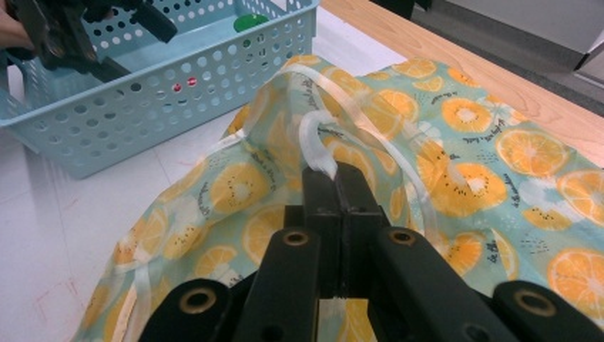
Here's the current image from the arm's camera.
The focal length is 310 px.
The depth of the surface at 504,218 is 234 mm.
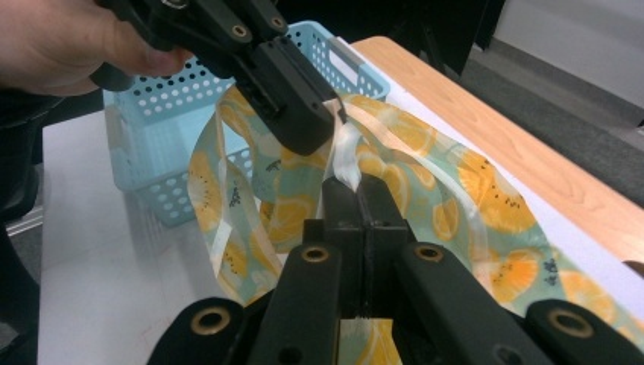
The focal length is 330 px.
The depth of the surface at 166,187 is 313 mm.
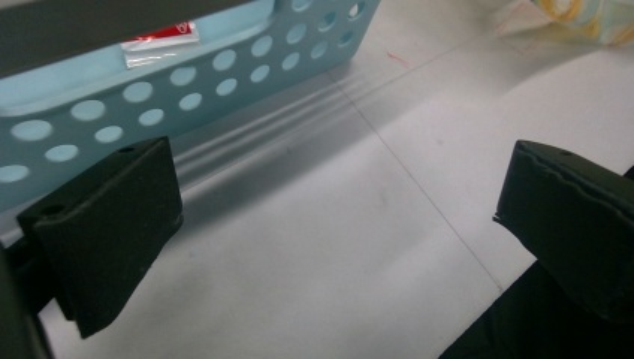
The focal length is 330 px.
The depth of the surface at 540,213 is 74 mm.
